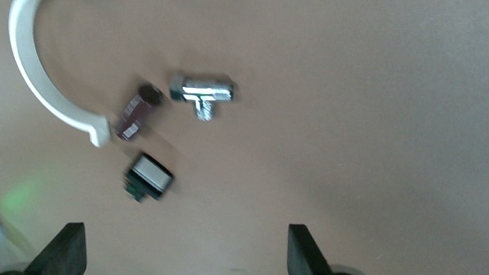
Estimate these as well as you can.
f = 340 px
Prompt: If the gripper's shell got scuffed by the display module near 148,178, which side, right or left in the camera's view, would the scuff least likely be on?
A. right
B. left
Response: A. right

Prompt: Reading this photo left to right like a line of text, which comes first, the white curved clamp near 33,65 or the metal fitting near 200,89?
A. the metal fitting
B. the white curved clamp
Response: B. the white curved clamp

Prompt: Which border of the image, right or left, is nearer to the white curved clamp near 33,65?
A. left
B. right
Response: A. left

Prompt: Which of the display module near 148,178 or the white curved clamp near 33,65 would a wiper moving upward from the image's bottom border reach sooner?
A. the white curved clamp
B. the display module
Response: B. the display module

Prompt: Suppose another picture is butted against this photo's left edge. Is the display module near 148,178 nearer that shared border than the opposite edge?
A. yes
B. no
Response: A. yes

